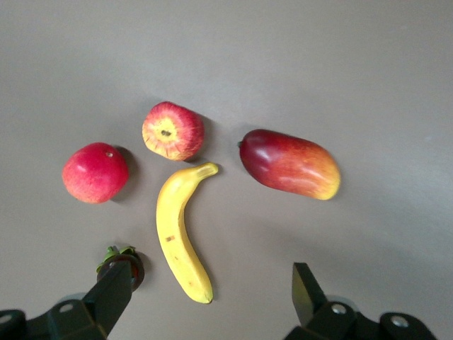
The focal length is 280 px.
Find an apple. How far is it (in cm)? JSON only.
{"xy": [173, 130], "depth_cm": 30.8}
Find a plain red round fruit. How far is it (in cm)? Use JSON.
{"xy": [95, 173], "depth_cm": 33.2}
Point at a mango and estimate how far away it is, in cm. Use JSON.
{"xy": [289, 163], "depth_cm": 29.6}
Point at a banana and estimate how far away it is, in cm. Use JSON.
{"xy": [180, 241], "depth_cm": 35.5}
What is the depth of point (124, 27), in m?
0.367
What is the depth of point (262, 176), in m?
0.311
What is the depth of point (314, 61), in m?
0.328
